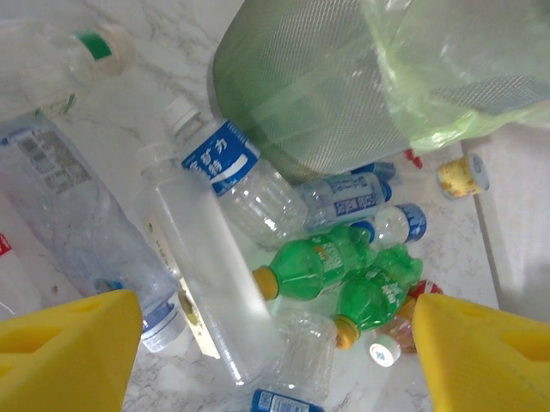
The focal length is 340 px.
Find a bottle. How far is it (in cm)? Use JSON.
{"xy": [259, 201], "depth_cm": 31.1}
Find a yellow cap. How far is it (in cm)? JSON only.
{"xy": [264, 276], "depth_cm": 30.3}
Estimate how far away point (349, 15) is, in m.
0.218
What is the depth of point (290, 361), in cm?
29.8
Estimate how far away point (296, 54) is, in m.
0.260
